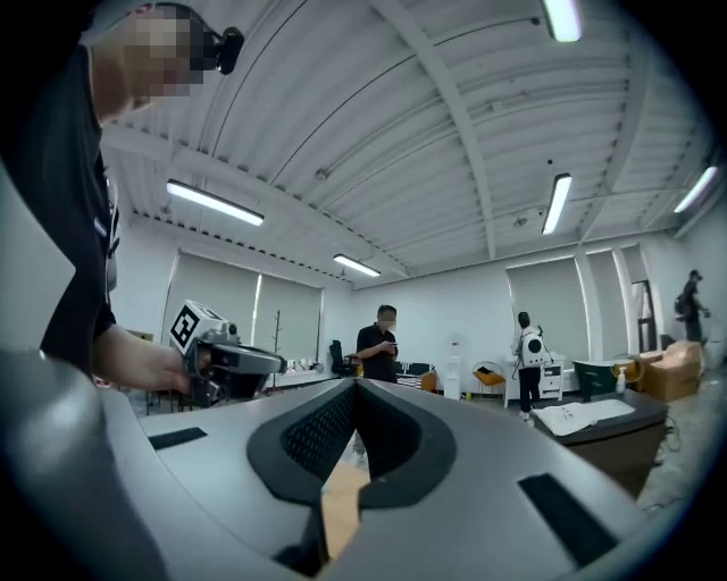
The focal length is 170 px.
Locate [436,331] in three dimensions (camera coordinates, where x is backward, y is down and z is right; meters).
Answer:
(-3.413, 0.776, 1.620)

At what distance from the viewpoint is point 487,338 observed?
2756mm

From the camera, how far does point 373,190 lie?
1.770 metres

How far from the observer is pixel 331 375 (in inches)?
163.87

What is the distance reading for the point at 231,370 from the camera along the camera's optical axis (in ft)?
0.644

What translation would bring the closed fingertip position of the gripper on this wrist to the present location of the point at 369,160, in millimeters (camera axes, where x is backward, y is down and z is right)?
(-1283, -1343, 98)

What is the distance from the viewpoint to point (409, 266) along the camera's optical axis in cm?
383.3

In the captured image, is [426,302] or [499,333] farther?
[426,302]

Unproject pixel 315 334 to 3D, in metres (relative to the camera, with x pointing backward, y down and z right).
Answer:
(-4.181, 0.979, -1.131)

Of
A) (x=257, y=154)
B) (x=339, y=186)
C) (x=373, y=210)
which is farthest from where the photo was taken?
(x=373, y=210)

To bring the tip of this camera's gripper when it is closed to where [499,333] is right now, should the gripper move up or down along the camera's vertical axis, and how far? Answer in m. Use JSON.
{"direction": "down", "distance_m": 0.650}

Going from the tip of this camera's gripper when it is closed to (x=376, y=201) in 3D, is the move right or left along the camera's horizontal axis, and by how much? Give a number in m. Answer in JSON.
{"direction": "right", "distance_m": 0.208}

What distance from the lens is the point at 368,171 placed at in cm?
152.1

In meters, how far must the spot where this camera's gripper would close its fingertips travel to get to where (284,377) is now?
3.945

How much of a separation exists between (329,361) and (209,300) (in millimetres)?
3066

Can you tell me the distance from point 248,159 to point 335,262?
2.655 meters

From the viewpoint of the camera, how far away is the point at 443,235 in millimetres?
2564

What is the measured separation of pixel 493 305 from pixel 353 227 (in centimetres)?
294.6

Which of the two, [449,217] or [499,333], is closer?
[449,217]

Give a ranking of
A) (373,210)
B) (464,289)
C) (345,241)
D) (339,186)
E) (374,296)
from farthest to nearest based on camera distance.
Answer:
1. (374,296)
2. (464,289)
3. (345,241)
4. (373,210)
5. (339,186)

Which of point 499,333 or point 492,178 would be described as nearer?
point 492,178

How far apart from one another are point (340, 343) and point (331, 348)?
288mm

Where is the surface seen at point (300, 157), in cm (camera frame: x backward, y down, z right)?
(-132.7, -132.2, -57.0)

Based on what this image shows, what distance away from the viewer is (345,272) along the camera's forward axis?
14.354ft

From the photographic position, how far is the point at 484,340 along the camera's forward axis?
109.66 inches

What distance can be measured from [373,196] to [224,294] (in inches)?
124.58

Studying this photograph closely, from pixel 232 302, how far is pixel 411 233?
3539mm
